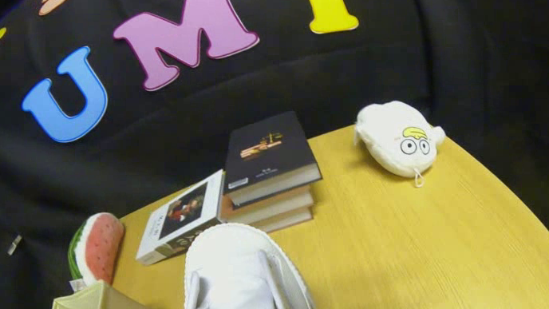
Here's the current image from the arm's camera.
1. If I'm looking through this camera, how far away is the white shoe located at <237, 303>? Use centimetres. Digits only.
12.2
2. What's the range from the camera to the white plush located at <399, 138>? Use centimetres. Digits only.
43.6
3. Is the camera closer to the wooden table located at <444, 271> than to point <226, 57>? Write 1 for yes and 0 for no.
1
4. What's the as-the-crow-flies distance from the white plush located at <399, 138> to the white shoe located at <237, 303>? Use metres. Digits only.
0.420
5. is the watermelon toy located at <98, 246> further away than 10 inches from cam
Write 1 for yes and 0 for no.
1
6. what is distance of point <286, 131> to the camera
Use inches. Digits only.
22.6
